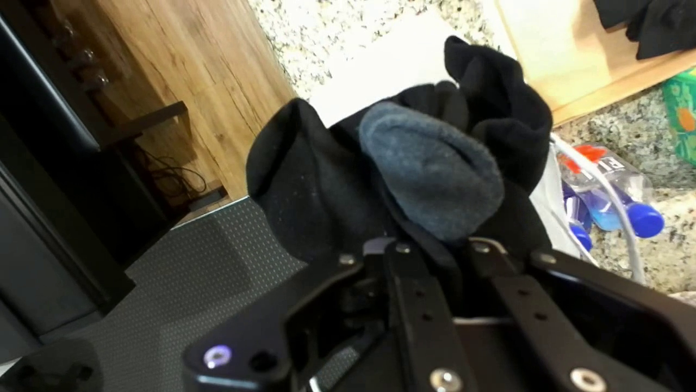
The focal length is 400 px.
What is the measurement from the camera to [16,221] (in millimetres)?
892

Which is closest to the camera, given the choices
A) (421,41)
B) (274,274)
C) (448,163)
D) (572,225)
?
(448,163)

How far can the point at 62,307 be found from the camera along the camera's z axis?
0.963 meters

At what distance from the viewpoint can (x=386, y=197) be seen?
5.72 inches

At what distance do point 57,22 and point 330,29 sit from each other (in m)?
1.413

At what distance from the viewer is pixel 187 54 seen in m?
1.434

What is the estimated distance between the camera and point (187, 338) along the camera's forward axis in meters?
1.956

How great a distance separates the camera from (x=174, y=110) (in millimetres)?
1445

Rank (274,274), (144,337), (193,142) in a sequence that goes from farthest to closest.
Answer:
1. (144,337)
2. (274,274)
3. (193,142)

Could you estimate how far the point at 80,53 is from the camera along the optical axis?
141.0cm

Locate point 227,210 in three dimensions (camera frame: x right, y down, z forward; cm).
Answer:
(-50.9, 5.9, 164.4)

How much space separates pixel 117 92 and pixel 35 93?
502 mm

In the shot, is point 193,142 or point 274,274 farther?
point 274,274

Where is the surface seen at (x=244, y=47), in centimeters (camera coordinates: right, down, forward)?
(-37.2, -52.8, 140.6)

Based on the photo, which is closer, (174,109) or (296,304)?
(296,304)

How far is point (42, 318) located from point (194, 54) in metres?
0.948

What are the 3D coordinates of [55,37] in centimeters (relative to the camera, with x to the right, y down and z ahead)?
(-104.4, -56.3, 141.0)

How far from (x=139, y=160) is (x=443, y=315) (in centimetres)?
176.1

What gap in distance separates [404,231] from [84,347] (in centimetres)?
256.3

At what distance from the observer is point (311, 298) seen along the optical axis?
0.103 metres

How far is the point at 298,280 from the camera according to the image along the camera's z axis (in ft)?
0.365

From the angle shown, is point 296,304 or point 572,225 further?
point 572,225
